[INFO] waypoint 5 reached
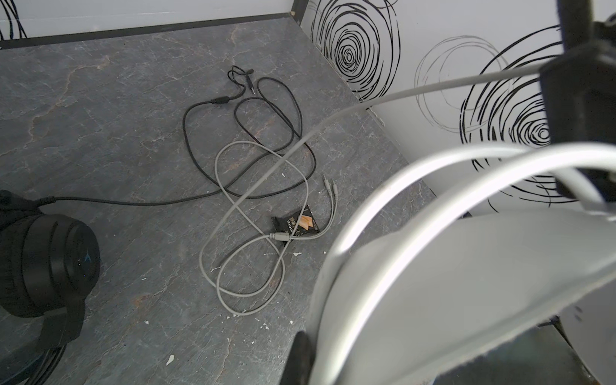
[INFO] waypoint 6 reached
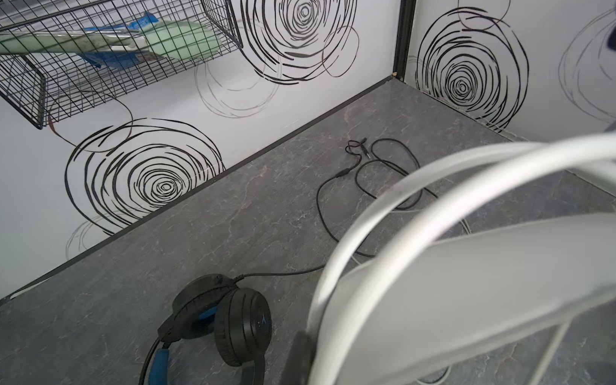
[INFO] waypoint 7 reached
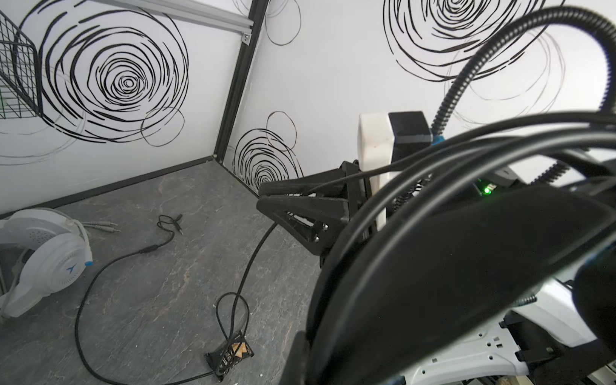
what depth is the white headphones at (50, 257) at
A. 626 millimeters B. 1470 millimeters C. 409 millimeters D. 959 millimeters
C
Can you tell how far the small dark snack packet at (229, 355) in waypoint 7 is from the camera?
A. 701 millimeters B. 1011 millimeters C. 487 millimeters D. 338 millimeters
C
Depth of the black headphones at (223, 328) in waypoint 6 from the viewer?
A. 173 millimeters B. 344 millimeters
B
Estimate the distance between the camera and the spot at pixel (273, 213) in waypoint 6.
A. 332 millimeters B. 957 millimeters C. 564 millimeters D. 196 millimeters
C
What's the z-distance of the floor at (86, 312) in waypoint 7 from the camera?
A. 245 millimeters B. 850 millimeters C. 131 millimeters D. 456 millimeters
D
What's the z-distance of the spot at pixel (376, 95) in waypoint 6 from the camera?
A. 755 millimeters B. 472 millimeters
A
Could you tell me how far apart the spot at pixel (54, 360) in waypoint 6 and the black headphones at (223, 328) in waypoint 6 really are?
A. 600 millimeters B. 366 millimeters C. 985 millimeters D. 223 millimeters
B
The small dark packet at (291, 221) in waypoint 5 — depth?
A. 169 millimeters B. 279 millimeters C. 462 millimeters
C
